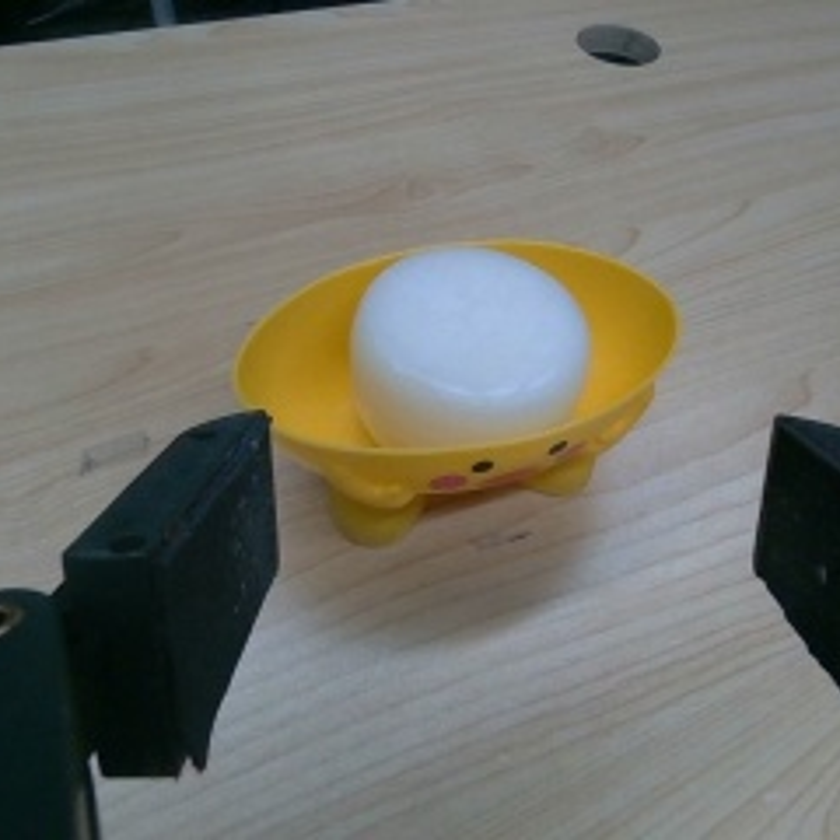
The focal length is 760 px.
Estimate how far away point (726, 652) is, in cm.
21.8
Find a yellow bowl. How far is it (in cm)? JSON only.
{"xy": [292, 372], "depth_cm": 21.3}
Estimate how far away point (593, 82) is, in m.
0.414
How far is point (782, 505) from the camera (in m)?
0.095
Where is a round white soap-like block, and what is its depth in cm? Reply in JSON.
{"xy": [467, 327], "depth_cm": 19.7}
